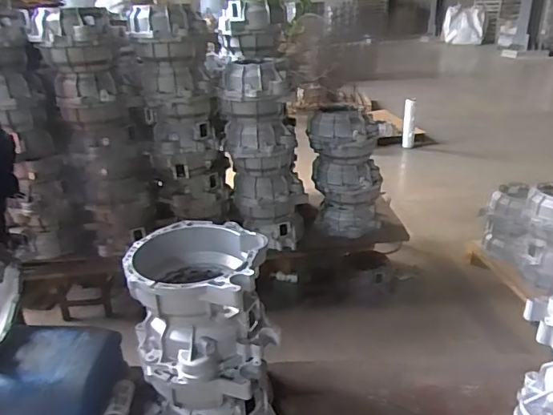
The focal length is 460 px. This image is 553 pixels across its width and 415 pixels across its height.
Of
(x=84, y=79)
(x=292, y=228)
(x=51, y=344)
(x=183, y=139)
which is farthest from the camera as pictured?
(x=292, y=228)

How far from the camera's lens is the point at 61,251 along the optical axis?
2416mm

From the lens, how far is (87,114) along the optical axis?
2.07 meters

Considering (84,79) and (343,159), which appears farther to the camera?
(343,159)

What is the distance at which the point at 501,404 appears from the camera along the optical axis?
1310mm

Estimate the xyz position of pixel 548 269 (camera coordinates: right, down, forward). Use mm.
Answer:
(1420, 324, 2420)

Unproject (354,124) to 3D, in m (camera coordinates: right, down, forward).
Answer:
(0.384, -0.407, 2.277)

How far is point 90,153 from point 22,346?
116.4 centimetres

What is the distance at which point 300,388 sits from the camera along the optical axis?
1.39 meters

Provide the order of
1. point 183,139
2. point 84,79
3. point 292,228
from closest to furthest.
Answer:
point 84,79, point 183,139, point 292,228

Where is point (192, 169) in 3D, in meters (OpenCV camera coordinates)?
(-0.397, -0.180, 2.196)

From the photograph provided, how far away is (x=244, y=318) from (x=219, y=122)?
63.11 inches

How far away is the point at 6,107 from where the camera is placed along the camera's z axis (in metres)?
1.99

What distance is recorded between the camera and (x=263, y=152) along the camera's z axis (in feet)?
6.97

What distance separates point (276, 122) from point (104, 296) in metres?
1.36

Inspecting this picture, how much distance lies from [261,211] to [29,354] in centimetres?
122.5

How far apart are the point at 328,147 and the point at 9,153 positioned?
4.617 feet

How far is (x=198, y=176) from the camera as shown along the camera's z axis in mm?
2234

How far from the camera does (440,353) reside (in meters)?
1.88

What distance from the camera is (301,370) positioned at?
153.3 centimetres

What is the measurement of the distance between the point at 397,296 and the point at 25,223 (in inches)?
77.59

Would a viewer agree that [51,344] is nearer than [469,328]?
Yes

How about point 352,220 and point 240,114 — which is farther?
point 352,220
